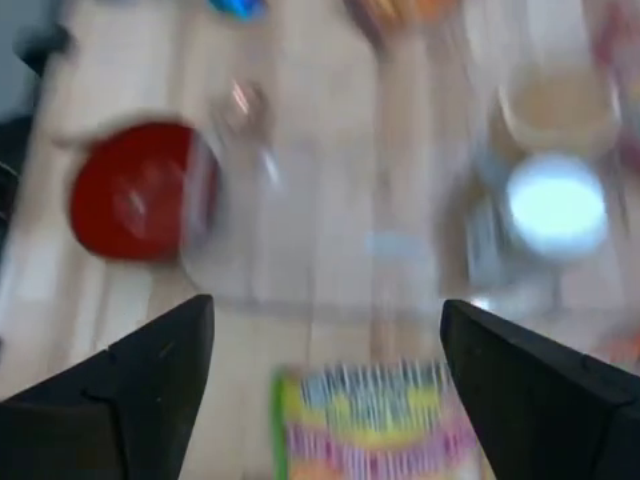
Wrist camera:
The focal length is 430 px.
**Question:** What distance is the surface at (x=94, y=376) from the camera at? Use centimeters. A rough figure will do.
**Answer:** 6

**Question:** Does the camera see the surface at (x=419, y=251) from a shorter distance than the surface at (x=95, y=252)?
**Answer:** no

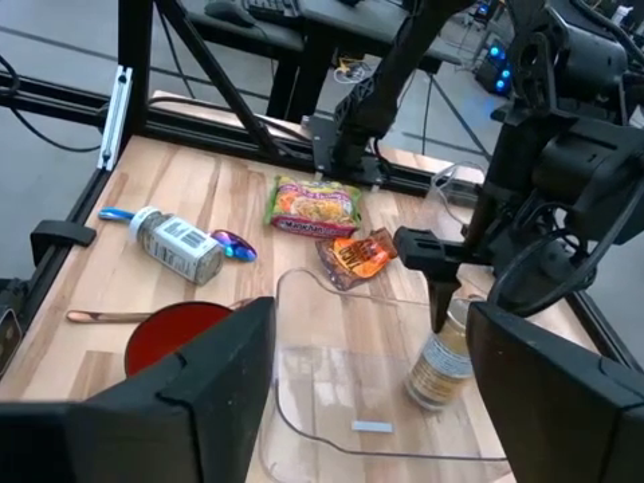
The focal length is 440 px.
**Question:** What distance is the surface at (x=28, y=446) from the camera at? Use centimeters. A rough figure will do.
**Answer:** 4

**Question:** Does the camera see the surface at (x=633, y=328) from a shorter distance than the surface at (x=349, y=315)?
**Answer:** no

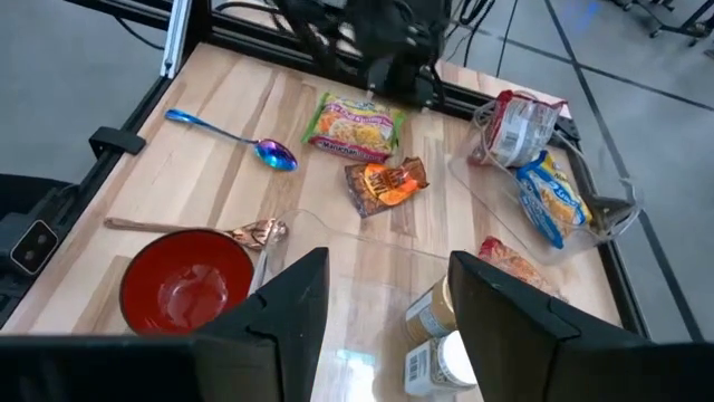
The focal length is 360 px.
**Question:** What distance is the surface at (x=621, y=219) from the camera at? Use centimeters. A rough figure will do.
**Answer:** 53

**Question:** Does the camera see the surface at (x=175, y=370) from a shorter distance than the surface at (x=557, y=264)?
**Answer:** yes

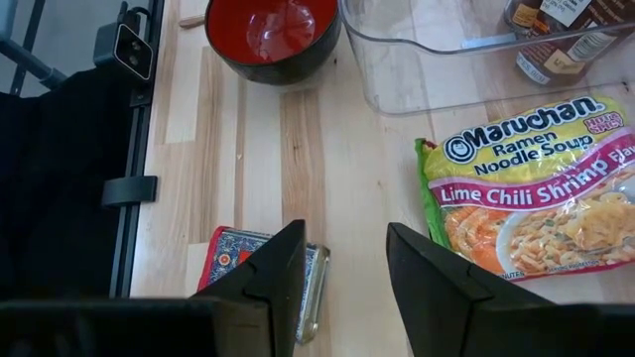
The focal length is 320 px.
**Question:** What distance is the surface at (x=178, y=47) from the camera at? Use centimeters. A rough figure will do.
**Answer:** 36

**Question:** Does the camera see the surface at (x=386, y=264) from a shorter distance than the surface at (x=422, y=343)?
**Answer:** no

